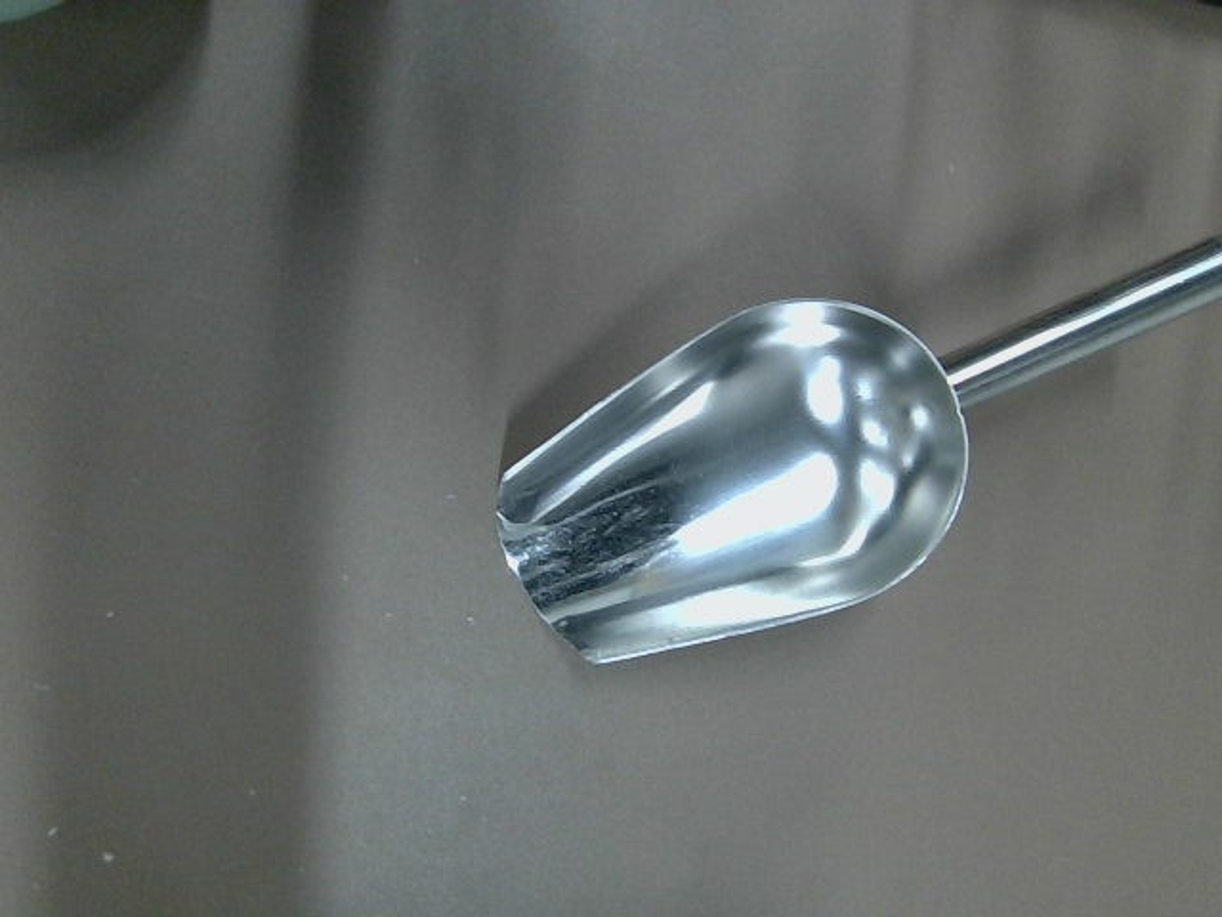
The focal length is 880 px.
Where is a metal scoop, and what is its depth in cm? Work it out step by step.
Position in the image: (774, 472)
Edges: (839, 302), (907, 574)
Apparent size = √((907 - 839)² + (574 - 302)²) = 280 px
Real size ≈ 8.6 cm
Depth = focal length × real size / apparent size = 880 × 8.6 / 280 = 27.0 cm
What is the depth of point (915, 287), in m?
0.302
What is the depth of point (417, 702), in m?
0.298
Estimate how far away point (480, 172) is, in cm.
28.1
